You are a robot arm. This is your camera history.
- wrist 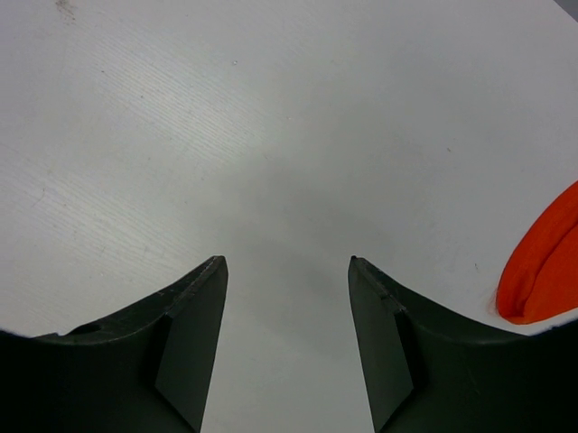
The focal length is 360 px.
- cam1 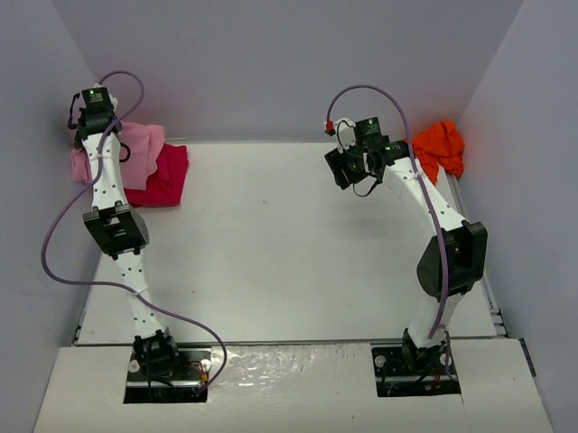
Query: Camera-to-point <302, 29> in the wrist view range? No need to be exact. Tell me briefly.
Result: I'd say 30 cm.
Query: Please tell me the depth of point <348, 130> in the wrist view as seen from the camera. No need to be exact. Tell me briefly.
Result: Roughly 32 cm.
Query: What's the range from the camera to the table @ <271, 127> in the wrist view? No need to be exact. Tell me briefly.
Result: Roughly 31 cm from the viewpoint.
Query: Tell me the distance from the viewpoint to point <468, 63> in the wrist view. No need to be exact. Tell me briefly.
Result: Close to 32 cm.
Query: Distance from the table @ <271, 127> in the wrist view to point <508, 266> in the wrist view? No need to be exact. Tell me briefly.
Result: Looks like 27 cm.
